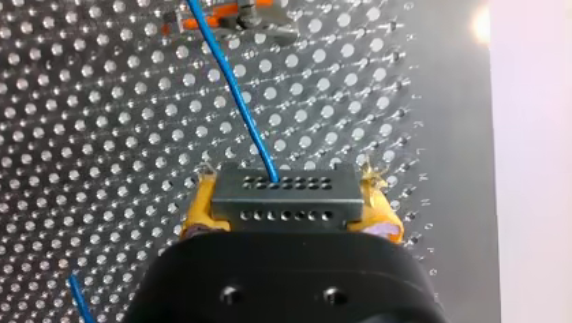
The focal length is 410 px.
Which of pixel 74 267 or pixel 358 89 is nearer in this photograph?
pixel 358 89

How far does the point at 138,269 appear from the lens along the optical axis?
1.212 ft

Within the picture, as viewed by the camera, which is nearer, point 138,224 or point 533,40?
point 533,40

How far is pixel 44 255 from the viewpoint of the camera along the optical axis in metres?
0.378

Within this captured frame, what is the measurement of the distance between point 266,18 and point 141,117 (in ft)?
0.416

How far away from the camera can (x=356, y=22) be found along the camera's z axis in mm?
293

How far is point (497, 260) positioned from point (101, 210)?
333 millimetres

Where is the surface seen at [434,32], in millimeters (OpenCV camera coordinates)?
(105, -92, 294)

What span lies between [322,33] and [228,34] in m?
0.069

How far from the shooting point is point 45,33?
0.329 m

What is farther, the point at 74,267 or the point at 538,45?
the point at 74,267

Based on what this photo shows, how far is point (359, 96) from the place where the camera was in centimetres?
30.5

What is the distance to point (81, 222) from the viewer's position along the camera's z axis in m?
0.364

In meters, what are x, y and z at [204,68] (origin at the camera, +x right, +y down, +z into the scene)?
(-0.062, -0.070, 0.314)

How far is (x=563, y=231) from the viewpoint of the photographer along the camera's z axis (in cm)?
32.3

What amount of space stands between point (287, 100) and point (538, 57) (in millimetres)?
181

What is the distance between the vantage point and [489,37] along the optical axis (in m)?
0.292
